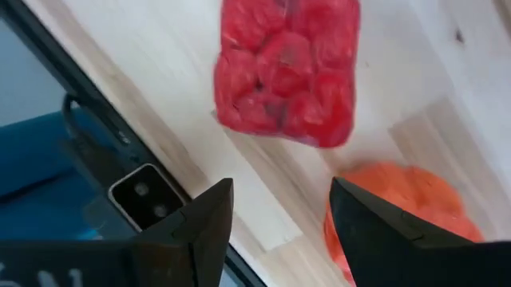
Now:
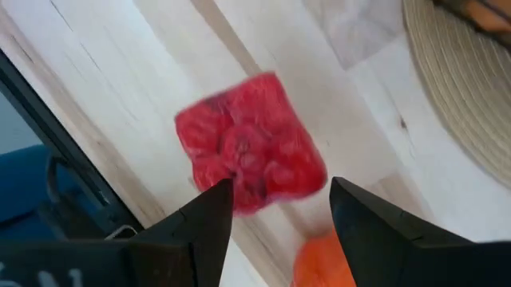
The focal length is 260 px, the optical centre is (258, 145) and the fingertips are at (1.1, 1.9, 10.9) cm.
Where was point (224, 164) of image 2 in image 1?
[256, 71]
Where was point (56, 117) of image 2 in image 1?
[70, 56]
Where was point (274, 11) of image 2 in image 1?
out of view
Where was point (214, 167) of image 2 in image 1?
[244, 69]
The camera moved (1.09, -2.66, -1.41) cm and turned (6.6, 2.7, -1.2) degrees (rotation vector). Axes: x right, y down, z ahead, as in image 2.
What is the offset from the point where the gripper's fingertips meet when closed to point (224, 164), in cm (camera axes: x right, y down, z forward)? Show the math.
Same point in image 1: (256, 71)
Lens distortion: small
Corrected for the turn = (256, 71) rotated by (-6.6, -2.7, 1.2) degrees = (245, 102)
Disparity in y = 102 − 164 = -62 px
Pixels from centre = 102 − 145 = -43 px
Depth = (focal length × move down − pixels from centre × move ahead) ÷ disparity = (260 × (-2.66) − (-43) × (-1.41)) ÷ (-62) = (-691.6 − 60.63) ÷ (-62) = -752.23 ÷ (-62) = 12.1 cm
Right of the camera = (x − centre x) × depth ÷ focal length = (224 − 258) × 12.1 ÷ 260 = -1.6 cm
Down from the camera = (y − centre y) × depth ÷ focal length = (164 − 145) × 12.1 ÷ 260 = 0.9 cm
Offset = (right, down, depth) − fingertips = (-1.6, 0.9, 12.1) − (1.1, 1.9, 10.9) = (-2.7, -1.0, 1.2) cm
Is that point where the fingertips would close? maybe
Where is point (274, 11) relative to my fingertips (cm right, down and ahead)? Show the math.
Same point in image 1: out of view, so can't triangulate
Depth ≈ 15.9 cm
Right of the camera = (x − centre x) × depth ÷ focal length = (274 − 258) × 15.9 ÷ 260 = 1.0 cm
Down from the camera = (y − centre y) × depth ÷ focal length = (11 − 145) × 15.9 ÷ 260 = -8.2 cm
Offset = (right, down, depth) − fingertips = (1.0, -8.2, 15.9) − (1.1, 1.9, 10.9) = (-0.1, -10.1, 5.0) cm
Is that point where the fingertips would close? no
